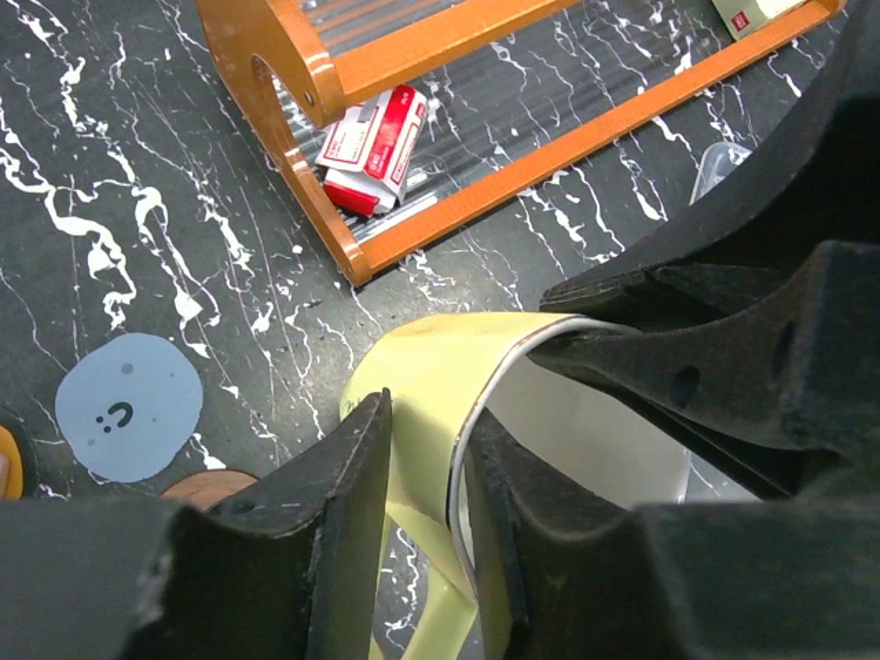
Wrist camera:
**Could you work out the distance between the blue-grey coaster near (129,402) and the orange-brown coaster near (202,488)? Give it in inches.**
3 in.

**check: width of the blue-grey coaster near (129,402) < 1.9 in?
(A) Yes (B) No**
(B)

**How far is the blue-grey coaster near (129,402) from me, looking through this camera?
(A) 7 in (B) 24 in (C) 13 in**
(C)

**What's the distance from my viewpoint to the orange-brown coaster near (202,488)?
(A) 9 in (B) 6 in (C) 13 in (D) 19 in**
(C)

